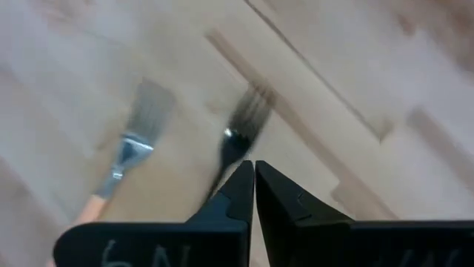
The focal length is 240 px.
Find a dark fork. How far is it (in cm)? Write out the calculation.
Location: (249, 118)
Edges: (204, 203), (265, 87)
Span in the image = √((265 − 204)² + (203 − 87)²) = 131 px
Physical span ≈ 10.2 cm
Depth = focal length × physical span ÷ span in the image = 240 × 10.2 ÷ 131 = 18.7 cm
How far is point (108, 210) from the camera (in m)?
0.187
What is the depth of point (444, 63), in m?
0.188
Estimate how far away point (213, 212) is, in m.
0.062
